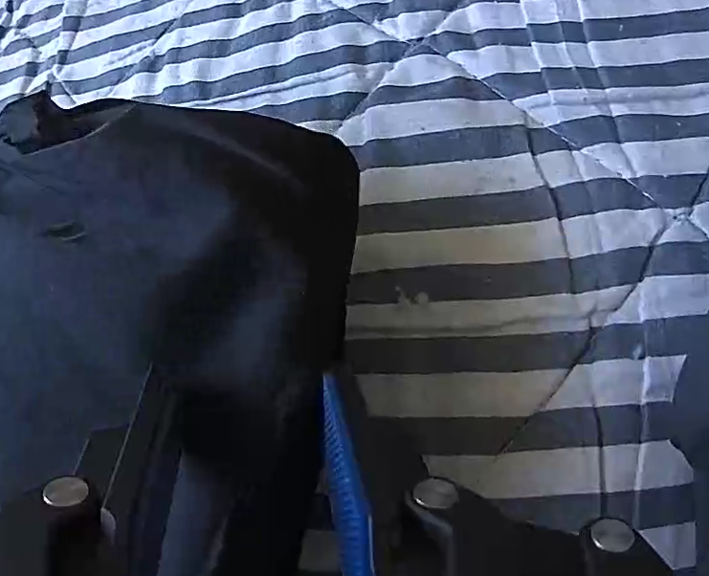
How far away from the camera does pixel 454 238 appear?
163 mm

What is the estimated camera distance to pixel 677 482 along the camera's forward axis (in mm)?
126

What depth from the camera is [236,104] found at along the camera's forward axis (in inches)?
7.82

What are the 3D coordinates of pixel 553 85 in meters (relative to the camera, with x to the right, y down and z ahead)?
(0.064, -0.060, 0.167)

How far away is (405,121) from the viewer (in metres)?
0.178

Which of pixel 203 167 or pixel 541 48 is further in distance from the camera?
pixel 541 48

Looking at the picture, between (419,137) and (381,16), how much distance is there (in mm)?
54

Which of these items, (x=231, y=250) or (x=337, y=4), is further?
(x=337, y=4)

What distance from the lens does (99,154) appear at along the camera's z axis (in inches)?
5.35

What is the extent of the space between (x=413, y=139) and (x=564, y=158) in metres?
0.047

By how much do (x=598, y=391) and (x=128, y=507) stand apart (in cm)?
11.3

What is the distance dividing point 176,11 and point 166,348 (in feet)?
0.587

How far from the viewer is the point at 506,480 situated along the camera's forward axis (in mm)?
139

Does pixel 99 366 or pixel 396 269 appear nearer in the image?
pixel 99 366

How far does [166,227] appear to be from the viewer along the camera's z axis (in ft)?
0.405

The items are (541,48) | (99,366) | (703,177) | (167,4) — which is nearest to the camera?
(99,366)

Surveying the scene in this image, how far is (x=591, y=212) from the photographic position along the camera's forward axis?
153 mm

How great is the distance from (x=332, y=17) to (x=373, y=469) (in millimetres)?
169

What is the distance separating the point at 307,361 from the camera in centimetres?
11.7

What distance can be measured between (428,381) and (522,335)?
0.027 meters

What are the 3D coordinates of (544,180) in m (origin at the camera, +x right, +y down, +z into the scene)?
(0.055, -0.029, 0.160)

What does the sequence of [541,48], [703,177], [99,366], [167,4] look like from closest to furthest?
1. [99,366]
2. [703,177]
3. [541,48]
4. [167,4]

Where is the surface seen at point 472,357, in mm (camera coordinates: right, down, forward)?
(31, 18, 151)
